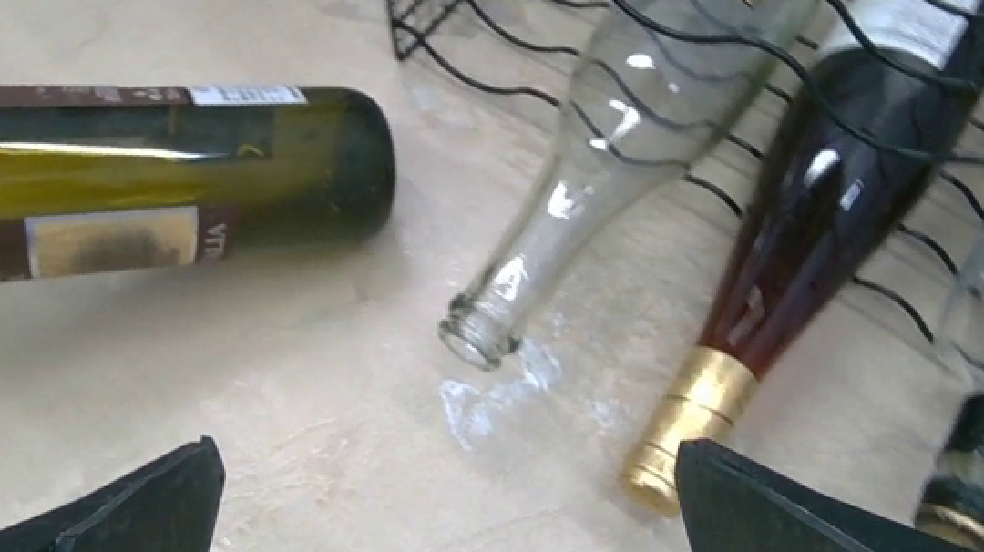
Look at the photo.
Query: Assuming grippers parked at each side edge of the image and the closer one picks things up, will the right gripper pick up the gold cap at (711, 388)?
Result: Yes
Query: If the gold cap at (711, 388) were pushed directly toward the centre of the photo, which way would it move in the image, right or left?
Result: Left
